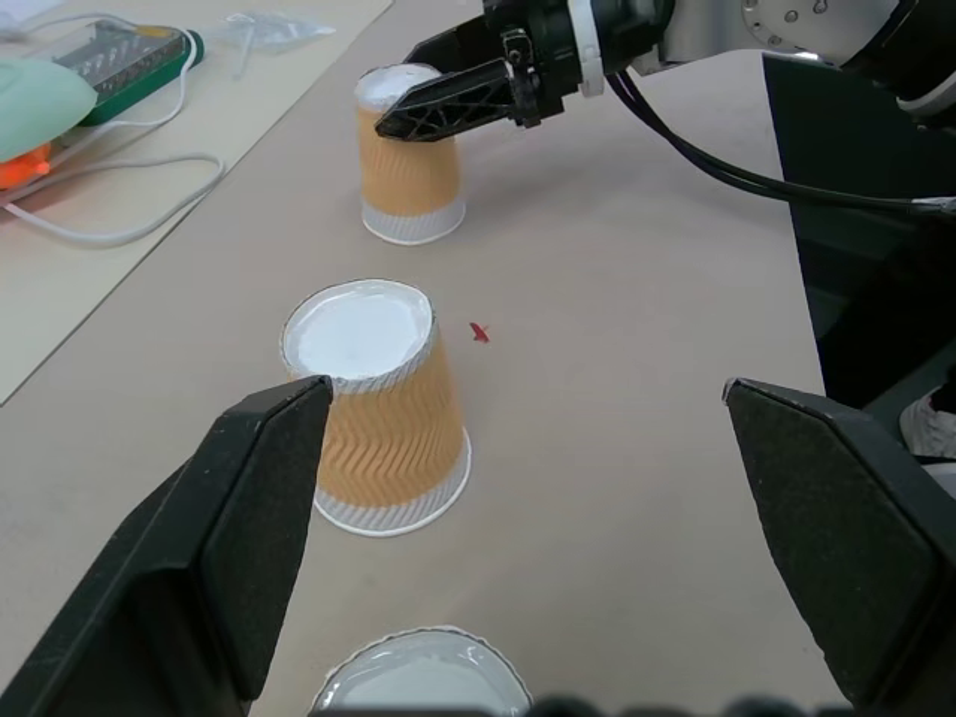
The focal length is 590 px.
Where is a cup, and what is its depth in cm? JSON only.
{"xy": [396, 448], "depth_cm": 20.1}
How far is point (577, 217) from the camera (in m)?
0.374
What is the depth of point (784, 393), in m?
0.087
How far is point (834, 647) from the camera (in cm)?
7.4
